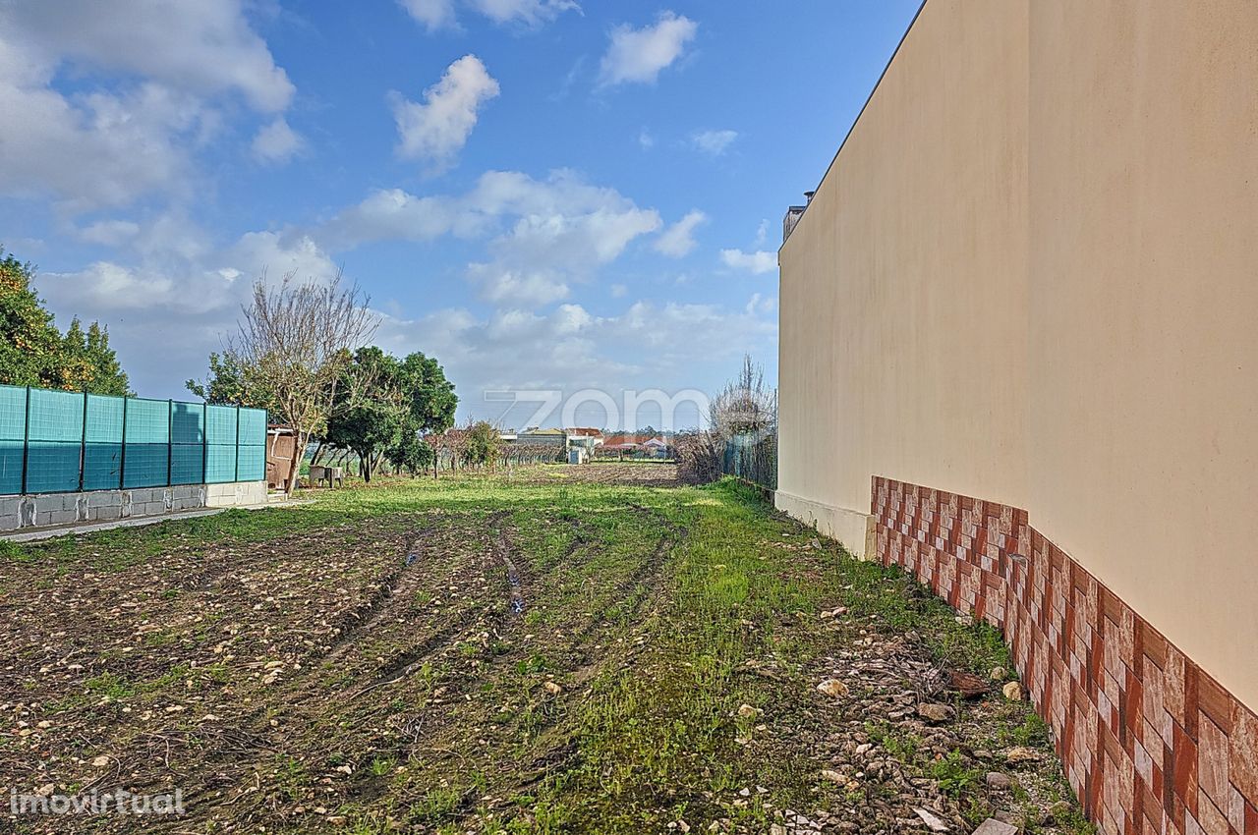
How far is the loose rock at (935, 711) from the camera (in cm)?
378.5
